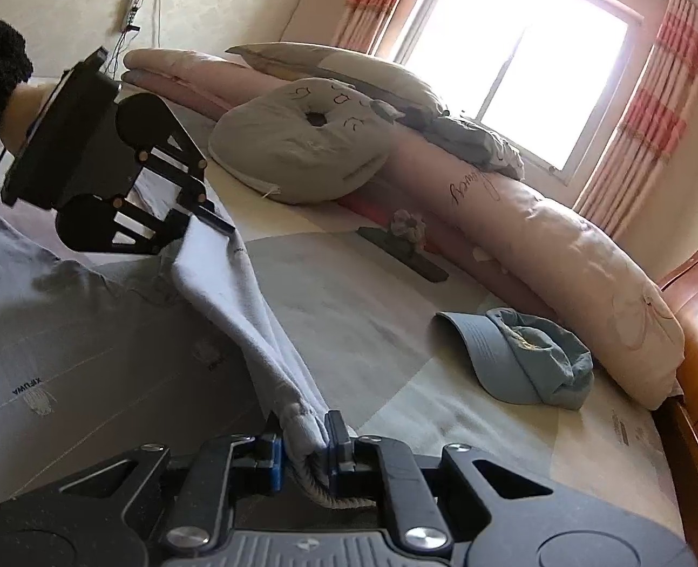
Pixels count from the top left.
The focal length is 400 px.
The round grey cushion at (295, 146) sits 647 mm from the camera.
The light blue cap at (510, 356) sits 438 mm from the camera.
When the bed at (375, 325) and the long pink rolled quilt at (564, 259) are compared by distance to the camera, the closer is the bed.
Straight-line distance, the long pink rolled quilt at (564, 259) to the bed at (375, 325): 456 mm.
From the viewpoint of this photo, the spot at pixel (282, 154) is 634 mm away.
